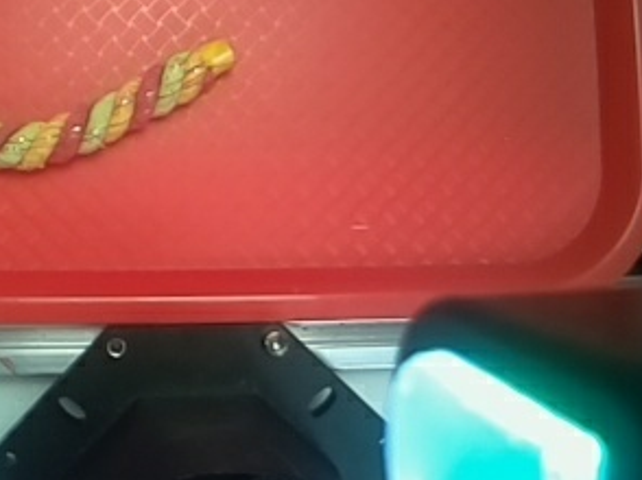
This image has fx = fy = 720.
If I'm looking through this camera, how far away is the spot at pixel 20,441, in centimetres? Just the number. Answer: 26.3
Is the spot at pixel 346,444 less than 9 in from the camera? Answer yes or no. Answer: no
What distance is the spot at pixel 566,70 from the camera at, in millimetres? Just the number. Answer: 324
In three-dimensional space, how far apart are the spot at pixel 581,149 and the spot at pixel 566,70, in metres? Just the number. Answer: 0.033
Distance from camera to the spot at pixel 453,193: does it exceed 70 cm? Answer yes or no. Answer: no
